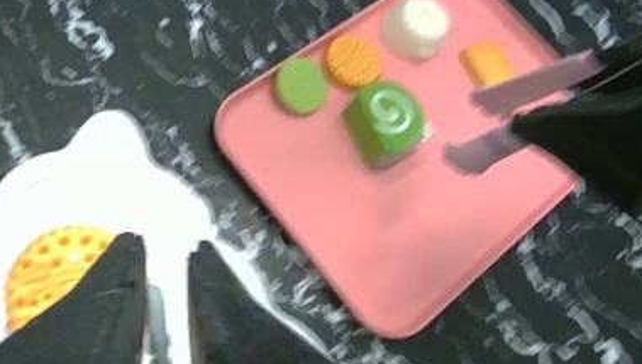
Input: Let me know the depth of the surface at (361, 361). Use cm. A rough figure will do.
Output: 54 cm
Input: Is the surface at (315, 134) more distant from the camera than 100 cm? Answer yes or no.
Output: no
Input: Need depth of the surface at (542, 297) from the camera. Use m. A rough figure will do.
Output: 0.61 m
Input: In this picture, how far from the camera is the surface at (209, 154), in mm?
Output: 550 mm
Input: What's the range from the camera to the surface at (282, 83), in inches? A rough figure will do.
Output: 23 in
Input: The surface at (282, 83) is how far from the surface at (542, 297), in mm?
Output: 260 mm
